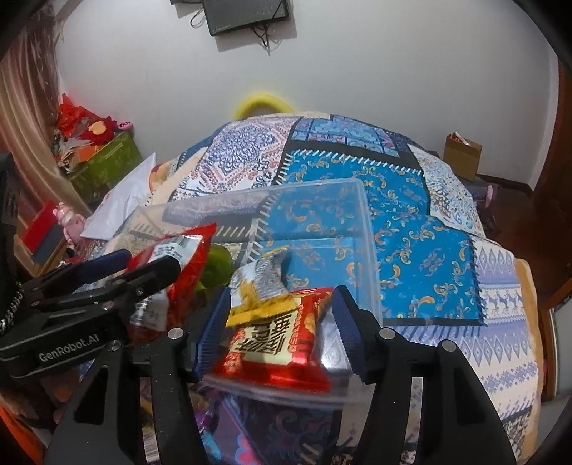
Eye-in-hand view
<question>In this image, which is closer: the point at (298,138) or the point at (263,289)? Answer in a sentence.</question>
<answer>Of the point at (298,138) and the point at (263,289), the one in front from the camera's view is the point at (263,289).</answer>
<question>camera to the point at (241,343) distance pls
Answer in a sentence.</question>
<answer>Relative to the camera, the point at (241,343) sits at a depth of 14.4 centimeters.</answer>
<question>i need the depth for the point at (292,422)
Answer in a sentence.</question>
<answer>The picture puts the point at (292,422) at a depth of 12.3 centimeters.</answer>
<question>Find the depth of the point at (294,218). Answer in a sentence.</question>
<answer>From the look of it, the point at (294,218) is 24.7 centimeters from the camera.</answer>
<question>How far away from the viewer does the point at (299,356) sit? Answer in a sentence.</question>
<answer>From the look of it, the point at (299,356) is 11.9 centimeters from the camera.</answer>
